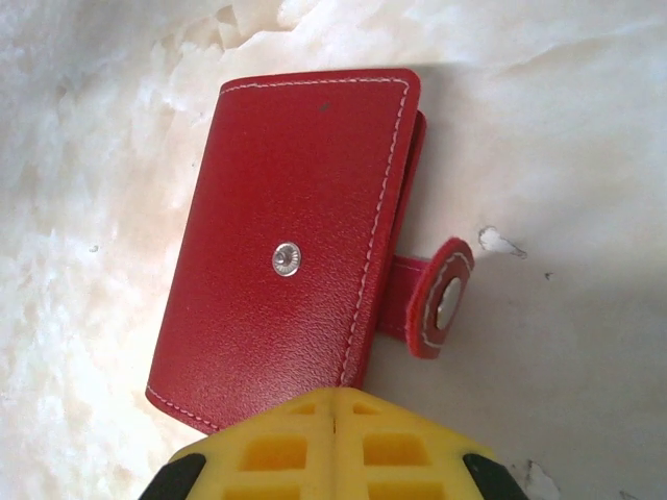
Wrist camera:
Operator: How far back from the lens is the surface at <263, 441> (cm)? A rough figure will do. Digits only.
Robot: 7
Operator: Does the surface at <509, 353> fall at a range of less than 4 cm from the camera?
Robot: no
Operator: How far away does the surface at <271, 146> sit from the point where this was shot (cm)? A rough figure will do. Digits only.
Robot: 12
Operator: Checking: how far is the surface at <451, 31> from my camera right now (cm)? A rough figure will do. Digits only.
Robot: 11
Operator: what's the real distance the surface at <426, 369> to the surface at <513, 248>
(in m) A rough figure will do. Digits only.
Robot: 0.04
